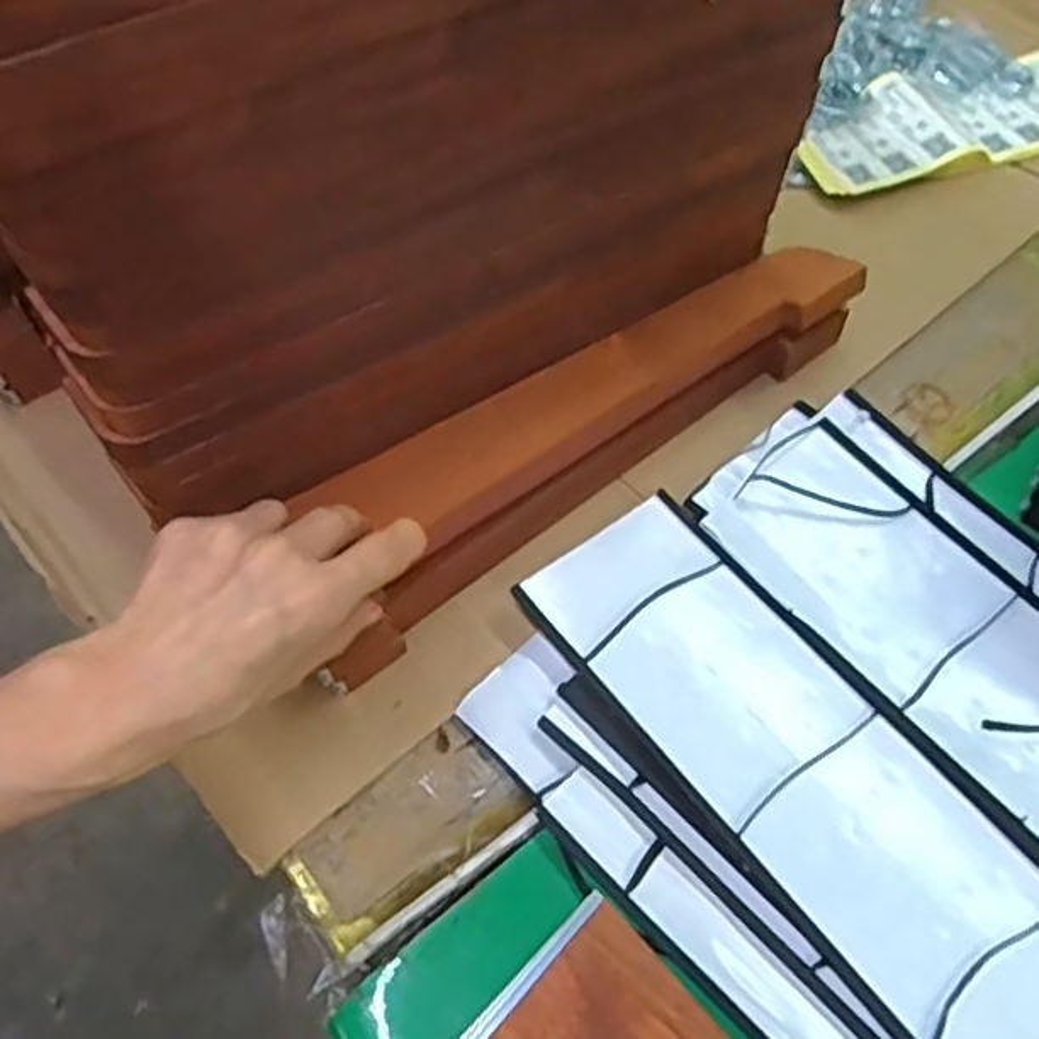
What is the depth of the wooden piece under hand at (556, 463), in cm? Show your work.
Opposite edges: (329, 672), (863, 284)
Physical size ≈ 33.7 cm
Apparent size = sqrt((863 - 329)^2 + (672 - 284)^2) = 660 px
Focal length ≈ 950 px
Depth = focal length * physical size / apparent size = 950 * 33.7 / 660 = 48.5 cm
